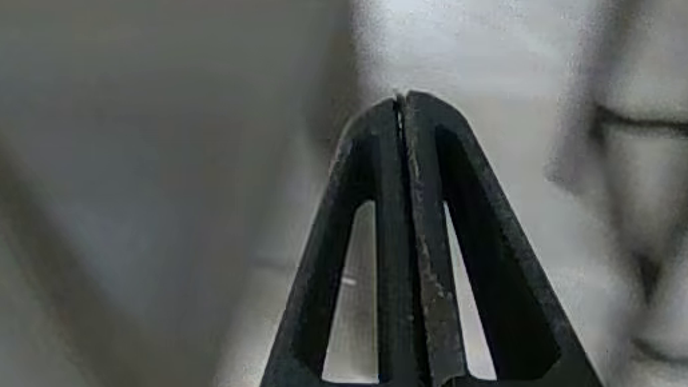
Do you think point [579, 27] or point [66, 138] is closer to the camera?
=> Out of point [579, 27] and point [66, 138], closest to the camera is point [66, 138].
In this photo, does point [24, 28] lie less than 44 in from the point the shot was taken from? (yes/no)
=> Yes.
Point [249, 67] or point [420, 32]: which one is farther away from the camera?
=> For point [249, 67] versus point [420, 32], the deeper object is point [420, 32].
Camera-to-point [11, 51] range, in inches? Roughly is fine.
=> Looking through the camera, point [11, 51] is about 19 in away.
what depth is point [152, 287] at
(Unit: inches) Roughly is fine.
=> Point [152, 287] has a depth from the camera of 14 in.
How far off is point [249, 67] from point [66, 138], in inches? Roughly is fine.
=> Taking depth into account, point [66, 138] and point [249, 67] are 4 in apart.
